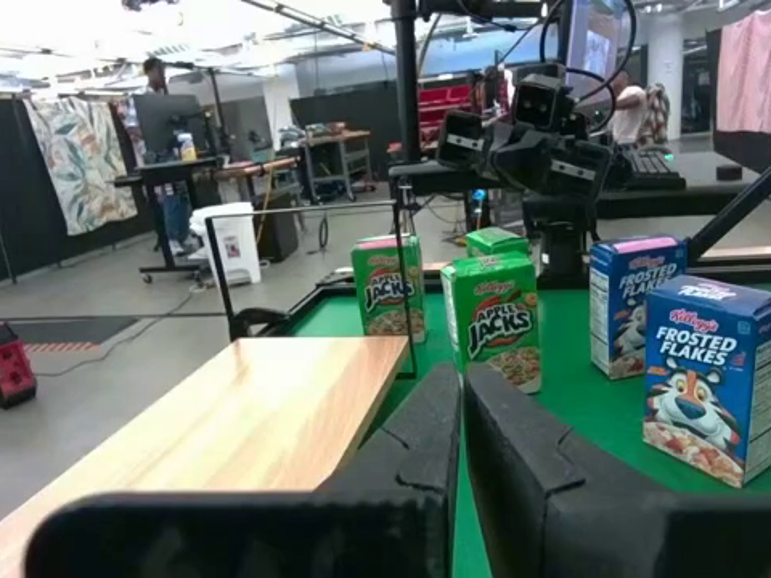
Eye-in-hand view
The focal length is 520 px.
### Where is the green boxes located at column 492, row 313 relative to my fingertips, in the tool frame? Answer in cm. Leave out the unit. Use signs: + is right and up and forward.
(5.6, -11.0, 31.0)

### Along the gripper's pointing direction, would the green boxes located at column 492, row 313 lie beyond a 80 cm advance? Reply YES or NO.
NO.

